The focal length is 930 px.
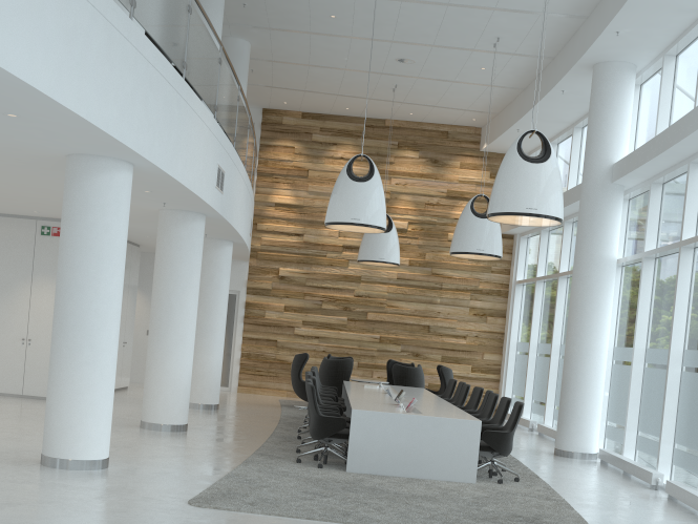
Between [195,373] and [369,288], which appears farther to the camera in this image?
[369,288]

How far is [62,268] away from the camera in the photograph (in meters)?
9.24

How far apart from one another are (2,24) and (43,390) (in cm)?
1062

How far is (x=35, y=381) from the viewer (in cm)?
1574

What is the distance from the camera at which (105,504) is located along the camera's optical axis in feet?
24.6

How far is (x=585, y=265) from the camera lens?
14.6m

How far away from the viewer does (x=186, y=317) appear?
42.8 feet

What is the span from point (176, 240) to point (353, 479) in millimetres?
4727

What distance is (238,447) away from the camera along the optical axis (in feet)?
38.8

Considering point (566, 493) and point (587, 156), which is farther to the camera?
point (587, 156)

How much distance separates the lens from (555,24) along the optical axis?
1503 cm

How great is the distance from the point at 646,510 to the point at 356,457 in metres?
3.22

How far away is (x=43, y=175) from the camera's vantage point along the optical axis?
36.2ft

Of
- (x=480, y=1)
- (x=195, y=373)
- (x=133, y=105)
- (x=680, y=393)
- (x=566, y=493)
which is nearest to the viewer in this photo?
(x=133, y=105)

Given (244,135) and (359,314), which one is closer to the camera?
(244,135)

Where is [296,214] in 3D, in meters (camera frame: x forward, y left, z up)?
(22.13, 1.24, 1.09)

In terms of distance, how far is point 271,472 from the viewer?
997cm

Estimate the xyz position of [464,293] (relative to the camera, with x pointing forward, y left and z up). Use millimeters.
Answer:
(21883, -2704, -746)

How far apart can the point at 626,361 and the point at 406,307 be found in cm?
802

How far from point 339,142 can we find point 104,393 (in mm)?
13816

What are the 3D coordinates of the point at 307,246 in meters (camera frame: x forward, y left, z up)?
(22.04, 0.99, 0.36)

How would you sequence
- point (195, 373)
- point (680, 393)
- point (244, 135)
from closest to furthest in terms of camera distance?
point (680, 393) < point (244, 135) < point (195, 373)

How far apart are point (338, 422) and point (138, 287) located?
12476mm
